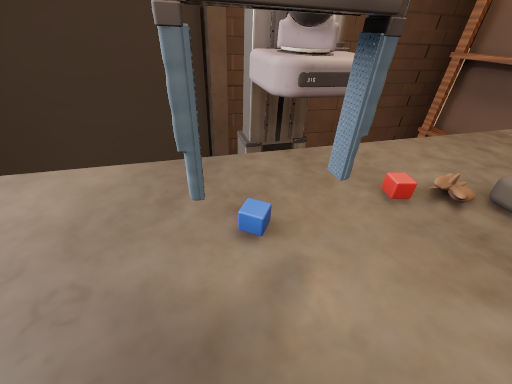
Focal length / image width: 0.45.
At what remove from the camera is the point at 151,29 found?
4.451 ft

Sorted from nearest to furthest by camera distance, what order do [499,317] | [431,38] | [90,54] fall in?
[499,317], [90,54], [431,38]

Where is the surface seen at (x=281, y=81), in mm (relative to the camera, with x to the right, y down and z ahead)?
(53, -229, 504)

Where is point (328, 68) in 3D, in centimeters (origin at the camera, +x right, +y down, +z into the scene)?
(14.8, -25.2, 49.7)

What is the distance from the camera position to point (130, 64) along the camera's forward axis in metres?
1.416

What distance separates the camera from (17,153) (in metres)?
1.494

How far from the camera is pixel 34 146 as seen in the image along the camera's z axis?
4.921 ft

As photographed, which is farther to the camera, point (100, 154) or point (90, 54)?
point (100, 154)

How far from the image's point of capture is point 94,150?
1.614 m

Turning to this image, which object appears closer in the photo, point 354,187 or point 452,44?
point 354,187

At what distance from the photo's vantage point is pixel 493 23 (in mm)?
1456

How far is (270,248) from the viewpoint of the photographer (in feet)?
0.919

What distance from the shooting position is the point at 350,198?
0.371 meters

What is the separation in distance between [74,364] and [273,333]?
5.89 inches

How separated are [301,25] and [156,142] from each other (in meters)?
1.418

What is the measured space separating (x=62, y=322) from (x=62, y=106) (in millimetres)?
1684

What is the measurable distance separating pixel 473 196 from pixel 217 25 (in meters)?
1.469

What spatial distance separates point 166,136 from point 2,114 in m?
0.868

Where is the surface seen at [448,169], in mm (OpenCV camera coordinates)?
(369, -43, 467)

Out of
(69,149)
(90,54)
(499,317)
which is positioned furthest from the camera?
(69,149)

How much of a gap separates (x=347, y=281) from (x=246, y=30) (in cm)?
66.8

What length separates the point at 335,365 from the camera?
0.607ft

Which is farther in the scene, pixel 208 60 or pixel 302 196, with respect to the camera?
pixel 208 60
